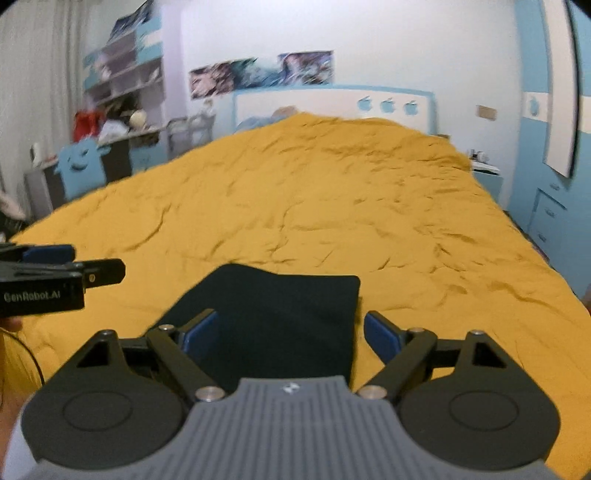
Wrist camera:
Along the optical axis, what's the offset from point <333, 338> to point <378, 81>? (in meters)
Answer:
Relative to the camera, point <378, 81> is deeper than point <333, 338> by 1.37 m.
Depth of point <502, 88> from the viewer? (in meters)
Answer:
Measured from the camera, point <502, 88> is 1.35 m away.
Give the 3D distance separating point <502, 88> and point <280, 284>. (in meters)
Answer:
The Euclidean distance from point <502, 88> to point <280, 284> measures 2.23 m.
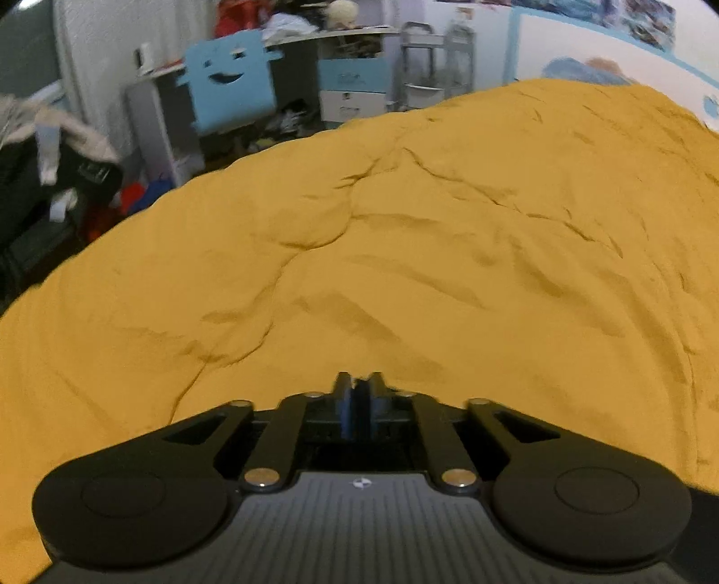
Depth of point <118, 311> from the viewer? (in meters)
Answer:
Measured from the camera, point <118, 311> is 0.20 m away.
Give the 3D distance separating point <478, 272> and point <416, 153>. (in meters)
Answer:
The Euclidean distance from point <478, 272> to point <416, 153> measures 0.18 m.
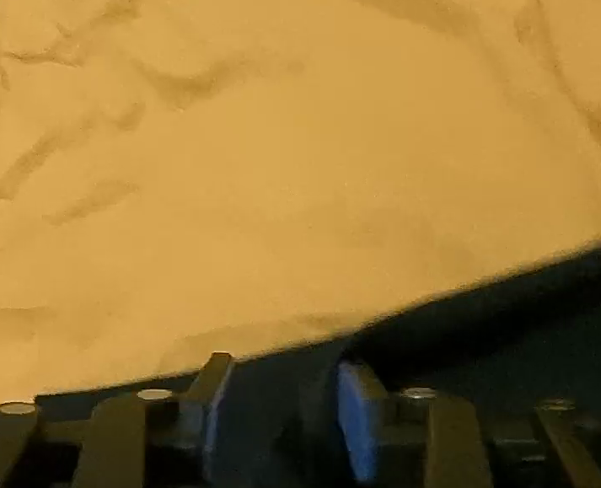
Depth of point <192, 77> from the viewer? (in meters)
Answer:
Measured from the camera, point <192, 77> is 0.31 m away.
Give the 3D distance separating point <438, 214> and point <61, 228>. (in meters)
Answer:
The Euclidean distance from point <438, 214> to point <61, 228> measures 0.21 m.
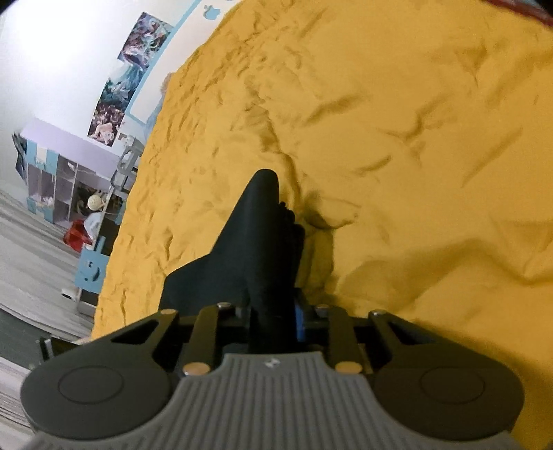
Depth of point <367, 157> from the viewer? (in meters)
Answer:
Measured from the camera, point <367, 157> is 0.17 m away.
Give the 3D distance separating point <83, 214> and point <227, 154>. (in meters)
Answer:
The Euclidean distance from point <83, 214> to point <227, 154> measures 3.10 m.
